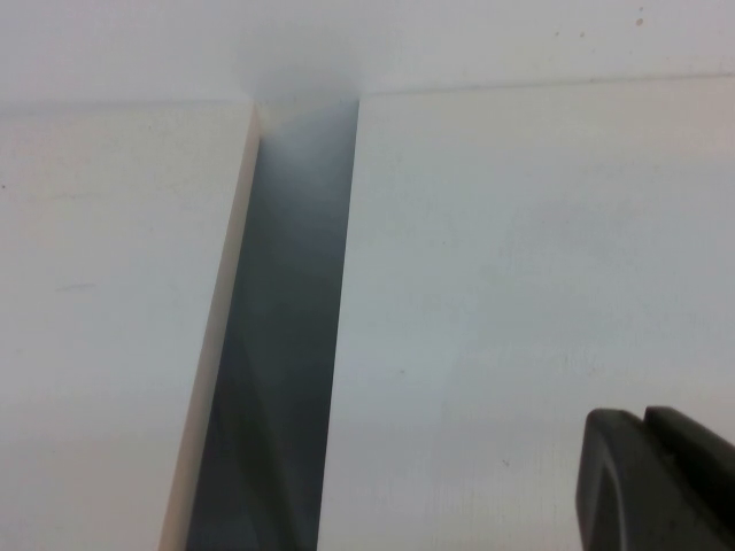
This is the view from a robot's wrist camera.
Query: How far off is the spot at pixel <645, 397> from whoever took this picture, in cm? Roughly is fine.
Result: 39 centimetres
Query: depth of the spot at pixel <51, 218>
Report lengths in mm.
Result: 524 millimetres
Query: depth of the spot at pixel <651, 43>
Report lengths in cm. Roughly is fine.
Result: 52 centimetres
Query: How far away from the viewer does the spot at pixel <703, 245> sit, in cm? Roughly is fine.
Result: 45 centimetres
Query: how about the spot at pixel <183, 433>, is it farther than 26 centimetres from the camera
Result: yes
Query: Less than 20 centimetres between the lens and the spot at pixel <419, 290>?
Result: no
